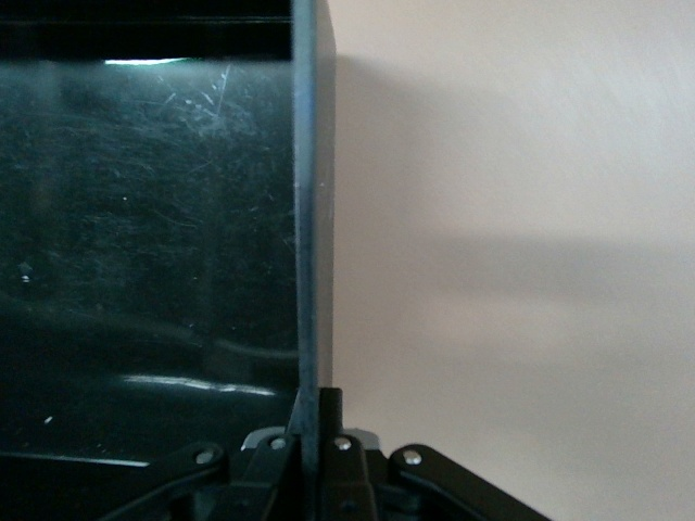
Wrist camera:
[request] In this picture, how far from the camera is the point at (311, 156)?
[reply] 0.093 m
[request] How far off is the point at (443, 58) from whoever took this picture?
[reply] 0.197 m
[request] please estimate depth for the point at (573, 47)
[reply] 0.195 m
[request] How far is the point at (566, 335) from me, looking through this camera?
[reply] 0.227 m
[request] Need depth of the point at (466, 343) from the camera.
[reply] 0.229 m
